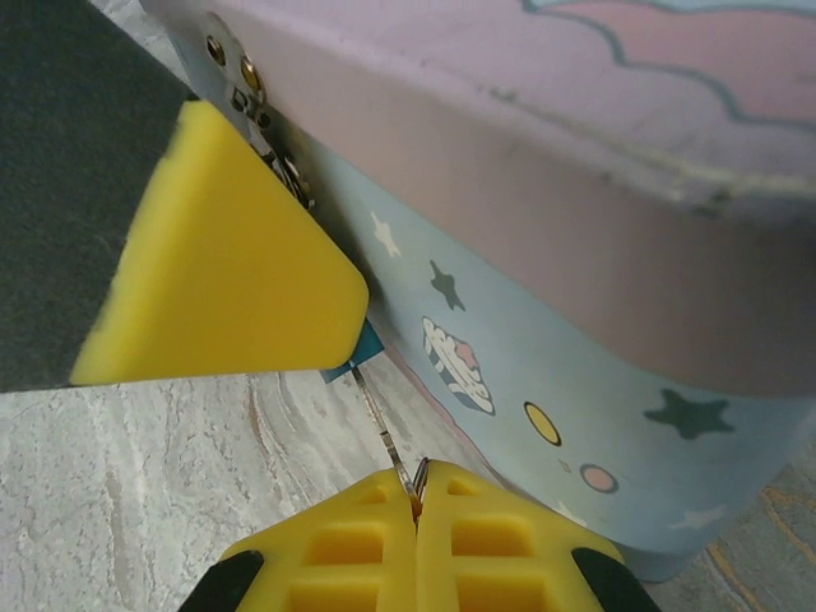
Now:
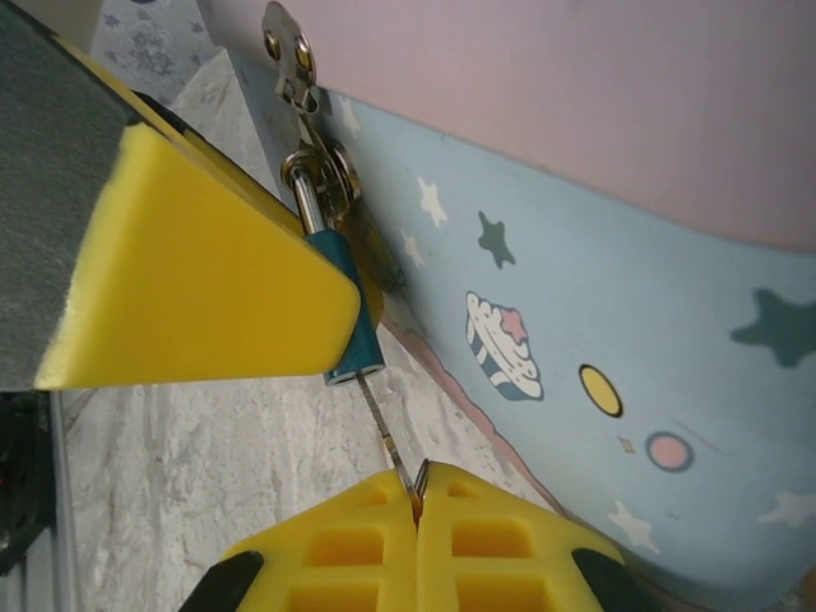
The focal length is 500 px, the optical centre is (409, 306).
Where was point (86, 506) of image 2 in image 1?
out of view
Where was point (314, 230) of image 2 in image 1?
moved
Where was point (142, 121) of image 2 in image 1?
moved
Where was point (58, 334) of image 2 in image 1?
moved
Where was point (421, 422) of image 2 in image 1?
[303, 395]
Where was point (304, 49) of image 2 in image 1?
moved
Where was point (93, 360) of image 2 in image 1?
moved
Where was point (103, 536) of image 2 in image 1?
out of view
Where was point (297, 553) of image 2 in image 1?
on the gripper
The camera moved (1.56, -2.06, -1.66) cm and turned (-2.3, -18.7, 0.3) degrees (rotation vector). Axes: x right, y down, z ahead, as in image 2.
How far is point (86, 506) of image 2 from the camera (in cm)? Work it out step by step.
In image 1: out of view, so can't triangulate
Depth ≈ 29.0 cm
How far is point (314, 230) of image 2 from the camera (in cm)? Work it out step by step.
In image 1: it moved, so can't triangulate
Depth ≈ 9.0 cm
